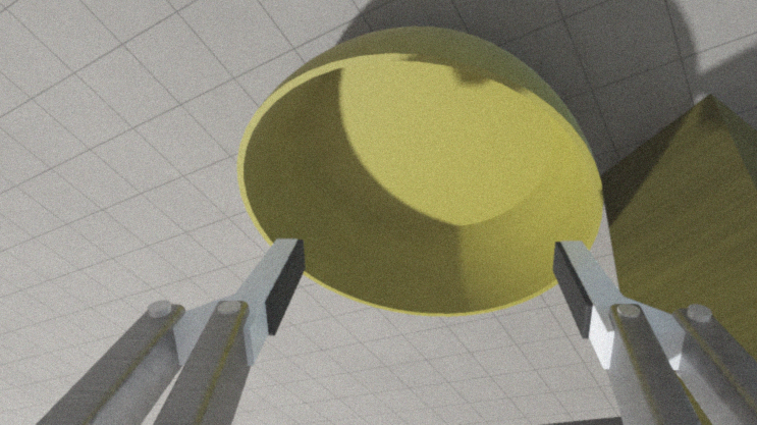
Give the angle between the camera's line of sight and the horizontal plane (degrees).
42
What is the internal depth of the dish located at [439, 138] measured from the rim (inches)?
1.4
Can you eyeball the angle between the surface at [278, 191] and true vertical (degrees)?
15
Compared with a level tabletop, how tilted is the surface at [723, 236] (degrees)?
90
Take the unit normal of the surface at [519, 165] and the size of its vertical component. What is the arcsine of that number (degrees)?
90
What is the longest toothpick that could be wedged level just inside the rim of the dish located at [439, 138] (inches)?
4.5
